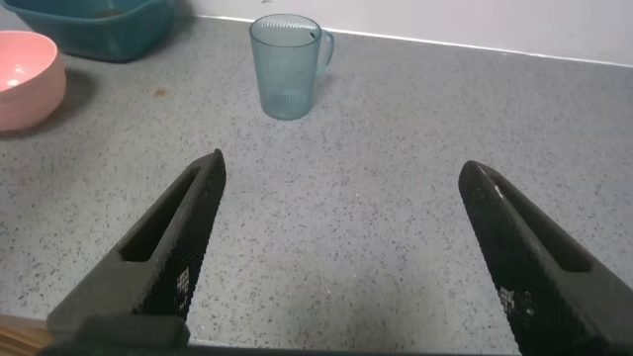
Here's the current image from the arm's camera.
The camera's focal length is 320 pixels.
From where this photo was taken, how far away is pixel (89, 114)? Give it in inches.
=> 17 in
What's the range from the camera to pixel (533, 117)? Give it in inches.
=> 19 in
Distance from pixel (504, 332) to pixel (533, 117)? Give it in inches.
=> 13 in
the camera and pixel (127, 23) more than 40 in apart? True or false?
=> false
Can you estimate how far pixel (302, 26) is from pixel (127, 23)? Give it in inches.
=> 10 in
